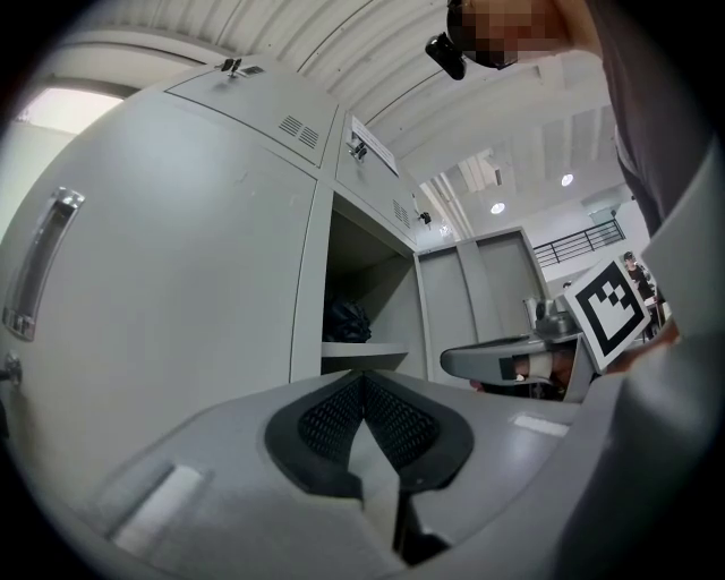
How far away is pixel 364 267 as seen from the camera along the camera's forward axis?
0.520m

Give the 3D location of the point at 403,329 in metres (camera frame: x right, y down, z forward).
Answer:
(0.100, 0.097, 0.394)

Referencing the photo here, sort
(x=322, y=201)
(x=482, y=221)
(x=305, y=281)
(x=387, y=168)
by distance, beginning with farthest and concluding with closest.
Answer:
(x=482, y=221)
(x=387, y=168)
(x=322, y=201)
(x=305, y=281)

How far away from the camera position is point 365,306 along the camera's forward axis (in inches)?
19.78

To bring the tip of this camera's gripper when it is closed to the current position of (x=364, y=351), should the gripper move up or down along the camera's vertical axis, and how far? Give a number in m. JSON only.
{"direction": "down", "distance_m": 0.050}

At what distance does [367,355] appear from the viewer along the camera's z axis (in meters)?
0.272

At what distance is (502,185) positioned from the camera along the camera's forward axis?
3.289 m

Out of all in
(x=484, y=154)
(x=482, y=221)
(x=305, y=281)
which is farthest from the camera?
(x=482, y=221)

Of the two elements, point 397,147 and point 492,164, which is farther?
point 492,164

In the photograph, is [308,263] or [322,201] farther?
[322,201]

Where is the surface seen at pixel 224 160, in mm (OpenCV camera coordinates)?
(-139, -131, 121)

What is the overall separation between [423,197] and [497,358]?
74.2 cm

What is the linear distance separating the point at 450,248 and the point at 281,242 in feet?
1.138

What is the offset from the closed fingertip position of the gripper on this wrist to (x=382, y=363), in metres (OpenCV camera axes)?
(0.044, 0.135, 0.298)

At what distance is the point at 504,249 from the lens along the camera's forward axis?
29.7 centimetres

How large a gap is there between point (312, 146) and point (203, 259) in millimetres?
251

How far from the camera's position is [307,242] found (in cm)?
17.7

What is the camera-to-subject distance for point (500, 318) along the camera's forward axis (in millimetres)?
270

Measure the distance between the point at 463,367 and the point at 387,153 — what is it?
0.670 m

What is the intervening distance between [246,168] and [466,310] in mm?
409

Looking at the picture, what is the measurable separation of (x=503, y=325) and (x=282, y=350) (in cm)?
35.9

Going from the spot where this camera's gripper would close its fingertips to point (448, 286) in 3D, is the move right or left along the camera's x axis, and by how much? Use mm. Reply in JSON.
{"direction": "right", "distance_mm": 177}

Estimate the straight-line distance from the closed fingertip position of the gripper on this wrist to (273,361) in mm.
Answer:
79

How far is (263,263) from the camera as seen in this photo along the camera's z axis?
0.136 metres

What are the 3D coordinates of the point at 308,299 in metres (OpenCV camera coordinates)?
(-0.051, 0.011, 0.161)

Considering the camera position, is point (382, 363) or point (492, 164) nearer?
point (382, 363)

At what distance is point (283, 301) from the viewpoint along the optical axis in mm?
141
